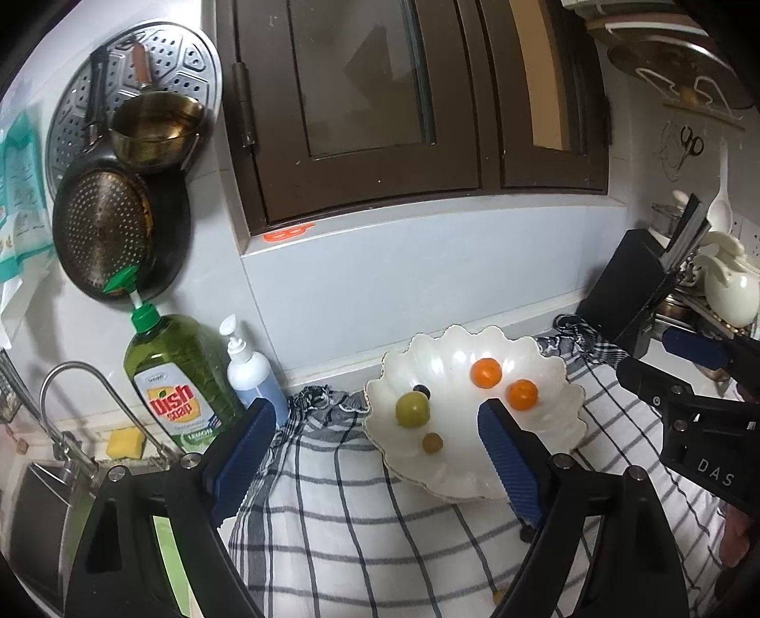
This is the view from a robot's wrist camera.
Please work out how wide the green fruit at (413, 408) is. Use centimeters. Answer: 4.4
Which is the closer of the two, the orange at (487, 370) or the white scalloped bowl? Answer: white scalloped bowl
